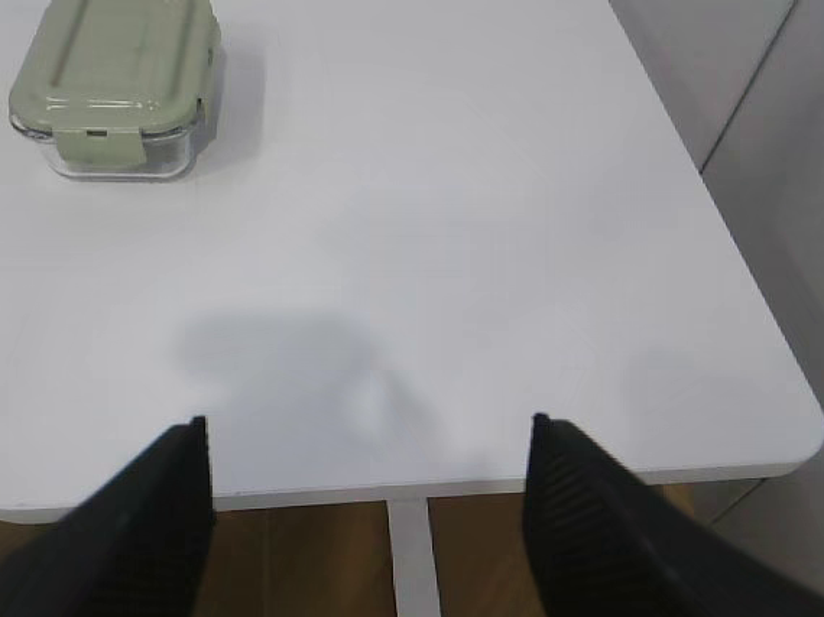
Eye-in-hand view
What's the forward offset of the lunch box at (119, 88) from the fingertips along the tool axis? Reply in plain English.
About 0.301 m, forward only.
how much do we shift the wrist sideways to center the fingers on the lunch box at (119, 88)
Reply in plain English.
Should be 0.126 m to the left.
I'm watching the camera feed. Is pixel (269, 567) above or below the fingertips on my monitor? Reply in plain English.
Pixel (269, 567) appears below the fingertips in the picture.
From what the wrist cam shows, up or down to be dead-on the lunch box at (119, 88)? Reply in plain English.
Direction: up.
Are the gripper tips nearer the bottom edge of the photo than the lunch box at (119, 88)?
Yes.
